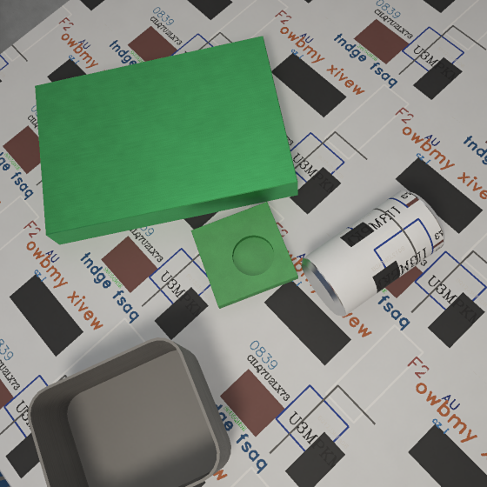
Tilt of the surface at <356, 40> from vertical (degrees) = 90
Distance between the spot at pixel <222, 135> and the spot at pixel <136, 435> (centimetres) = 31
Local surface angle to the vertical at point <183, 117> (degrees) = 90
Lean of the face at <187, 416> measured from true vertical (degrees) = 90
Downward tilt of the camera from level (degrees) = 72
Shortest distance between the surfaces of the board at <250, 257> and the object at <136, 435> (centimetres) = 5
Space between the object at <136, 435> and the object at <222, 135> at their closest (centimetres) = 13
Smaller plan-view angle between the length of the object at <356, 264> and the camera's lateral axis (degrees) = 34
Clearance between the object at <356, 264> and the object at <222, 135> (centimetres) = 7
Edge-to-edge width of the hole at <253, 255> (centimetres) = 4
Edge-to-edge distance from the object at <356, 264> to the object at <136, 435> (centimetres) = 13
